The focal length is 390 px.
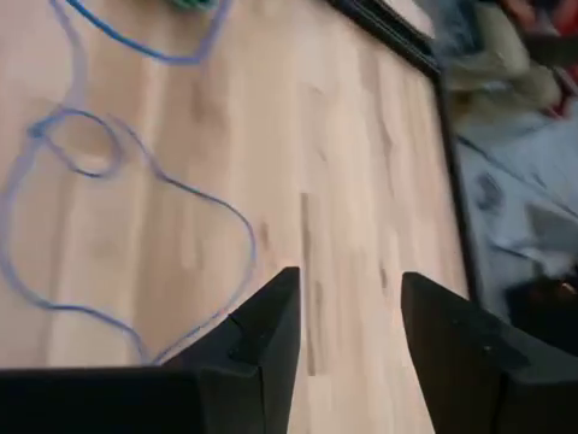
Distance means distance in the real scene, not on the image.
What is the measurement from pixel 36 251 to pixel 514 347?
11.67 inches

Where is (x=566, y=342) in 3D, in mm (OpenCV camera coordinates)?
(1585, 720, 2093)

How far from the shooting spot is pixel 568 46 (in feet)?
5.787

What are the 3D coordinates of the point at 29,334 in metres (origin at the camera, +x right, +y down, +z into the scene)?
(-0.165, 0.075, 0.259)

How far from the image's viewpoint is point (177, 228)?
13.45 inches

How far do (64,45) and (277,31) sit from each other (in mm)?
257

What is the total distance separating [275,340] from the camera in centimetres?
6.8

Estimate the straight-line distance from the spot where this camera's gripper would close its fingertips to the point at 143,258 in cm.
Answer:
24.8

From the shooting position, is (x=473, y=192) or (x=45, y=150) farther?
(x=473, y=192)

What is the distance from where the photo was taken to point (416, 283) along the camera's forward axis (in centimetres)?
9.4

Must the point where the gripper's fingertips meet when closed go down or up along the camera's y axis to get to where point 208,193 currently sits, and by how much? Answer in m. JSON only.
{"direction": "up", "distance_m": 0.041}

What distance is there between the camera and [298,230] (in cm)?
42.7

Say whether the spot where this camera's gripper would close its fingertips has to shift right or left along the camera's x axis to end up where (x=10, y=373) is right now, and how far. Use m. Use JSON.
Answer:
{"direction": "left", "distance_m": 0.044}

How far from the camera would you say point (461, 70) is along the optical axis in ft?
6.298

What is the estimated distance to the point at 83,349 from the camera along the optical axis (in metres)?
0.275

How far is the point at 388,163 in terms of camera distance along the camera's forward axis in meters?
0.576

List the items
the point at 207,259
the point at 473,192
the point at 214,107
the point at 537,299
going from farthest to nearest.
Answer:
the point at 473,192 → the point at 537,299 → the point at 214,107 → the point at 207,259

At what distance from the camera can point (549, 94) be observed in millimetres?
1925

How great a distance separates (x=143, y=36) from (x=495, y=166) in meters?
3.053

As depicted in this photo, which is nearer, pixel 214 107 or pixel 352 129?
pixel 214 107

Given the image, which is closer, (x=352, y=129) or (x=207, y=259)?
(x=207, y=259)

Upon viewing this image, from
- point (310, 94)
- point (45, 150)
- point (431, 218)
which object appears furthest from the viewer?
point (431, 218)

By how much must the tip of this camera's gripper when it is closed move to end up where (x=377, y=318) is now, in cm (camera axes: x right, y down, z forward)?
(9.0, 10.5, 36.1)

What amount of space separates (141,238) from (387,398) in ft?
1.073

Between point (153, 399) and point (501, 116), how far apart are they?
100.95 inches

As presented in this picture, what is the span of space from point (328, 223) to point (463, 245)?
32.1 cm

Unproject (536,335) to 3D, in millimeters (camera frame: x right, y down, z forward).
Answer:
(1493, 717, 2228)
